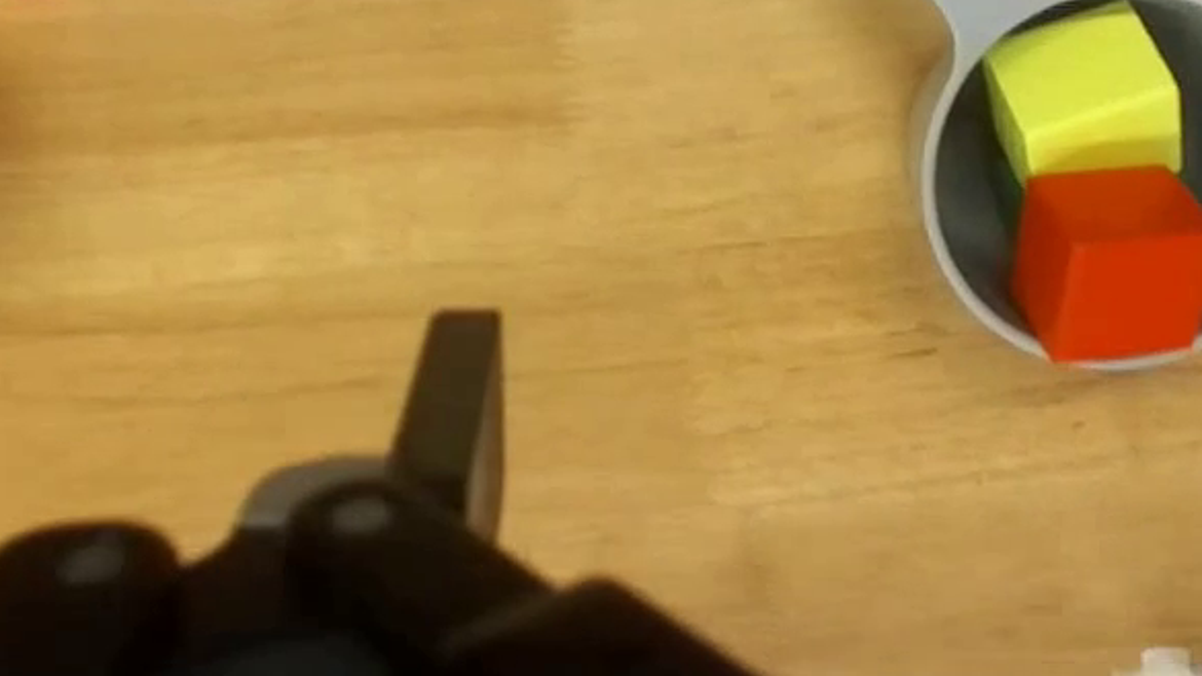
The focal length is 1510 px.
[INFO] the yellow block at column 1083, row 97 width: 3.8 centimetres
